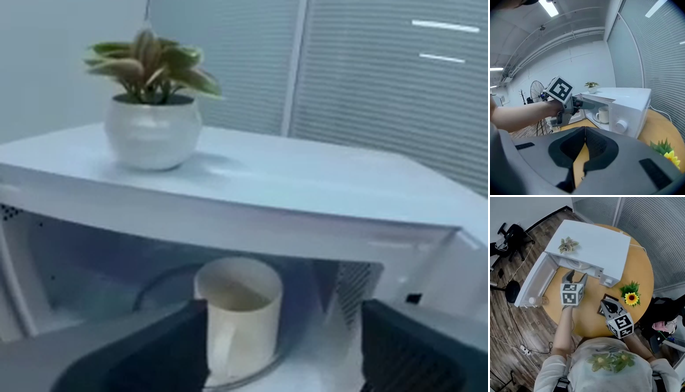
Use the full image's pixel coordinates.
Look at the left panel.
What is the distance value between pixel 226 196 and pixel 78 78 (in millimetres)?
1807

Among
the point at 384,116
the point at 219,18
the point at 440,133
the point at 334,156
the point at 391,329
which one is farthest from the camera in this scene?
the point at 219,18

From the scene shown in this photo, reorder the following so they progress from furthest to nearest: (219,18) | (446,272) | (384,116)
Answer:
(219,18)
(384,116)
(446,272)

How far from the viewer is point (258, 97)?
1077 millimetres

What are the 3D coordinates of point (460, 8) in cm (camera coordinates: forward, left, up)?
(51.8, -63.5, 56.6)

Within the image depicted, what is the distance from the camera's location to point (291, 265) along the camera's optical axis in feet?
1.297

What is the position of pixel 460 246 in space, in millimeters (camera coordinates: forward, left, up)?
(129, -130, -34)

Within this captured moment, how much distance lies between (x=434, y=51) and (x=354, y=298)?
2.719ft

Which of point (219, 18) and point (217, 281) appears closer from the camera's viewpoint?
point (217, 281)

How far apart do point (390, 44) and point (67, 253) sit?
37.51 inches

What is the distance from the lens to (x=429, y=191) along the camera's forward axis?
19.7 centimetres

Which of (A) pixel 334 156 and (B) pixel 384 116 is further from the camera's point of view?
(B) pixel 384 116

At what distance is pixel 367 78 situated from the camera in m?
0.769

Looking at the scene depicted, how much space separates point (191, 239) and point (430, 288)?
0.526 feet

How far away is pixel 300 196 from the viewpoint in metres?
0.157

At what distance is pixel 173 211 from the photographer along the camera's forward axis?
0.495 feet

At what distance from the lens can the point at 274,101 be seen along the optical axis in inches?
40.53

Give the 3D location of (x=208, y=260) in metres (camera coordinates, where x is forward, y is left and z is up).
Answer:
(0.436, 0.058, -0.105)

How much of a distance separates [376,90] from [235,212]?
0.832 metres

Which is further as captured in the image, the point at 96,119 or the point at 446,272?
the point at 96,119

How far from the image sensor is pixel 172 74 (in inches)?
5.40

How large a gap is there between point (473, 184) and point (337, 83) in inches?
22.37

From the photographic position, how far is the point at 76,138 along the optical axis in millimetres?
232
